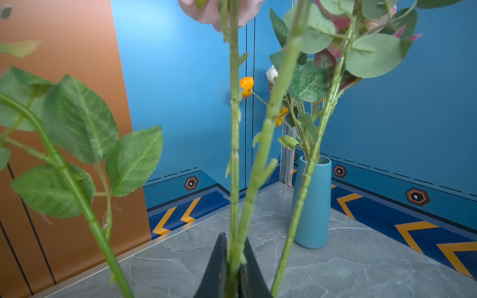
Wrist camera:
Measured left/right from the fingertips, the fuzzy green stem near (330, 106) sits 7.9 cm to the right.
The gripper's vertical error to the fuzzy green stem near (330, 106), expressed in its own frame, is 5.5 cm up.
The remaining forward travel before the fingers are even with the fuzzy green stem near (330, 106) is 6.8 cm.
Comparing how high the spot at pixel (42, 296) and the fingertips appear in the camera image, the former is lower.
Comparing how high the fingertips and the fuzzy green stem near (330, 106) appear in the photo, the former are lower.
